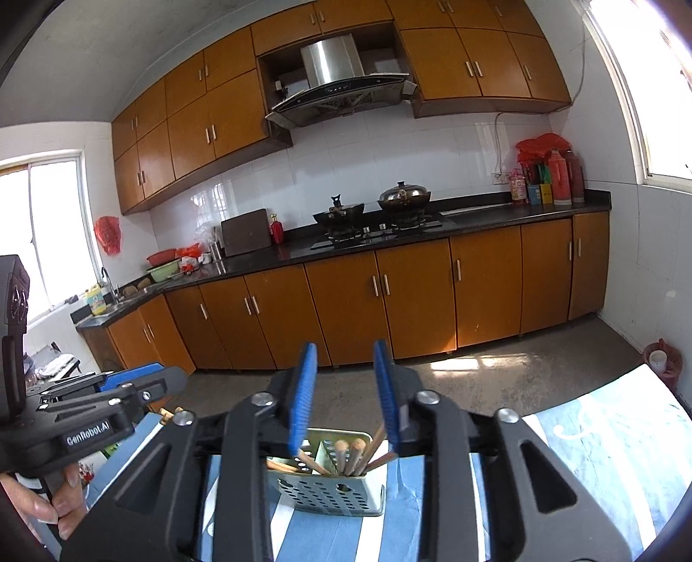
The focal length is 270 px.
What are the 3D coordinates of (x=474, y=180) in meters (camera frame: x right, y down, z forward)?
(0.903, -0.702, 1.628)

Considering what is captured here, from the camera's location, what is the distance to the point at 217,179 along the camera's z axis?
1908 mm

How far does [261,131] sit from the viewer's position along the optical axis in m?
1.381

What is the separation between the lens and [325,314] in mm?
1483

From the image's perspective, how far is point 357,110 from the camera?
1.538 meters

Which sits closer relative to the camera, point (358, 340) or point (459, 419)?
point (459, 419)

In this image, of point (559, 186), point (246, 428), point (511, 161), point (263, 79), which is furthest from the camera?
point (511, 161)

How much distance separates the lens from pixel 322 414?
4.216 feet

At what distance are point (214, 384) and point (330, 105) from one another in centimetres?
204.0

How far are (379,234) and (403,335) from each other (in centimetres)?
57.4

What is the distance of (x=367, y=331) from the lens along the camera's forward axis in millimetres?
1484

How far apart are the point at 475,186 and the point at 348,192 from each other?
2.984ft

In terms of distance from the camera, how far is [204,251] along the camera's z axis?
203.5 centimetres

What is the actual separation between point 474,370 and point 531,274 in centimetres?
62.7

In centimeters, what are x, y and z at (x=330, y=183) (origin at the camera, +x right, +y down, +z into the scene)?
(-10.8, -68.8, 179.2)

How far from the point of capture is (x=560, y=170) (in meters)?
1.137

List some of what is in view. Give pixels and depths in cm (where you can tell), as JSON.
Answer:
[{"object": "green perforated utensil holder", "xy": [325, 489], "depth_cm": 23.5}, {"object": "small red bin", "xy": [672, 365]}]

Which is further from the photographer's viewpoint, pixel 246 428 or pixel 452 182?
pixel 452 182
